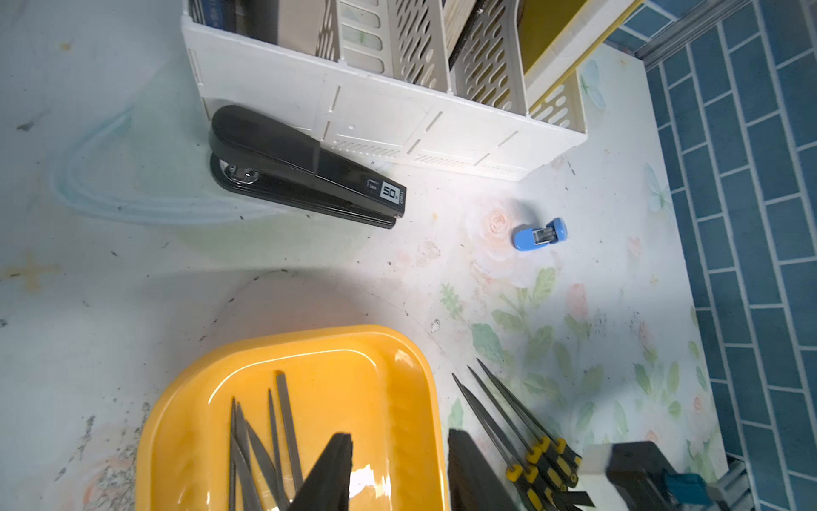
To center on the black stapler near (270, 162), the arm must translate left.
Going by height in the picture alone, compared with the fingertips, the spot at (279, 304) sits higher.
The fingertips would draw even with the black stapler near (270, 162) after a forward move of 13.5 centimetres.
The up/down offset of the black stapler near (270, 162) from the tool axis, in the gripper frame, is 6.4 centimetres up.
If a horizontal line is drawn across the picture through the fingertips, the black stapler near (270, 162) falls above it.
